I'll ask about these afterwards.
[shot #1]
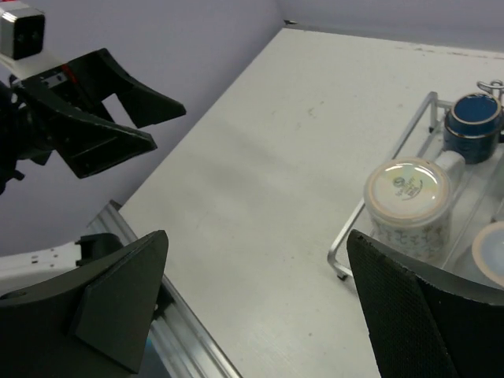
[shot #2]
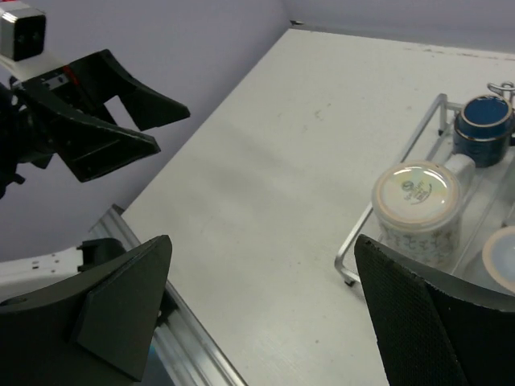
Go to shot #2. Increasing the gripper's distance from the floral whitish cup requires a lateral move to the left.
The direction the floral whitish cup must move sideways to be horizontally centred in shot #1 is left.
